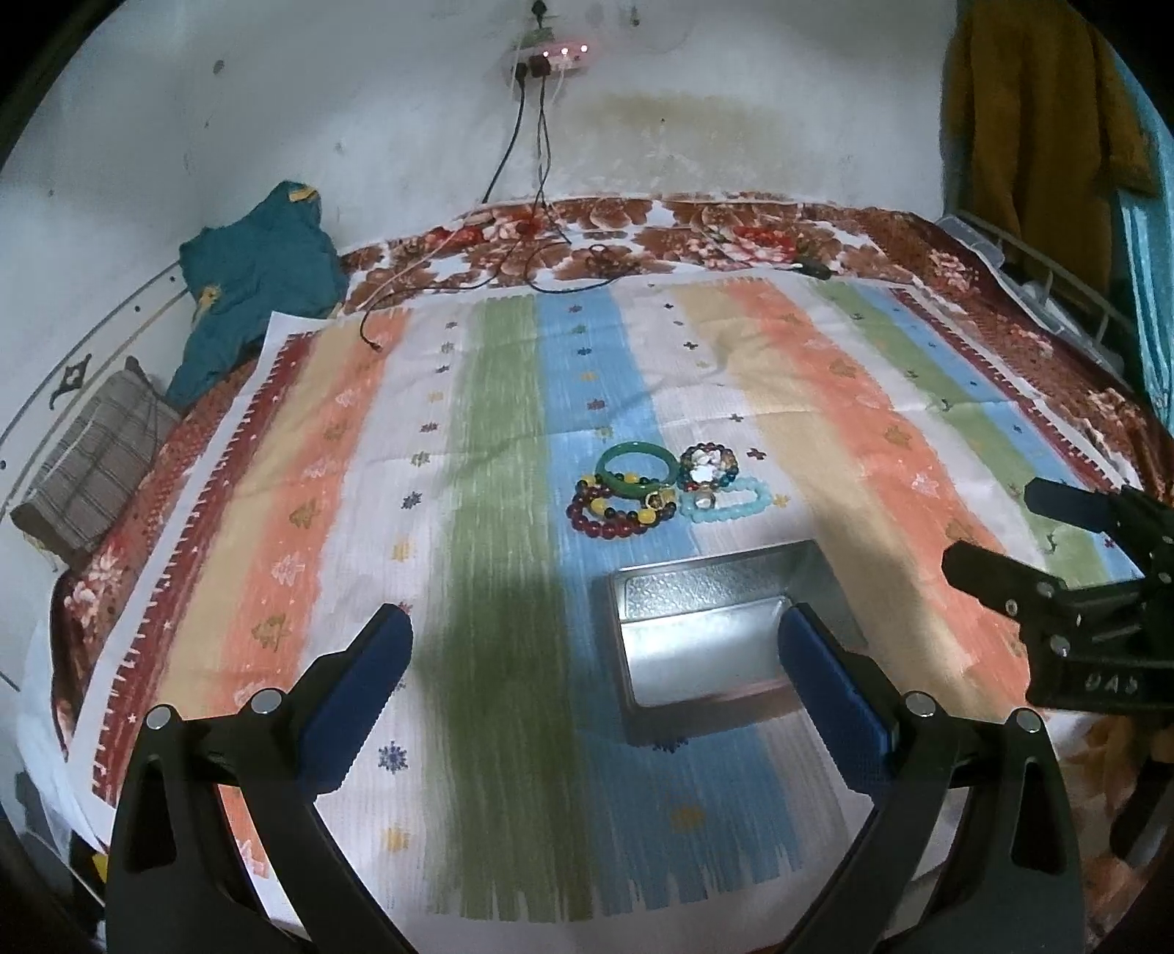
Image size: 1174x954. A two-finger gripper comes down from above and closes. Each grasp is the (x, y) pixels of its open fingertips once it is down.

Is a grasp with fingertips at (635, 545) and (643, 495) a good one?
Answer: Yes

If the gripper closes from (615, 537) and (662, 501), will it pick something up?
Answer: No

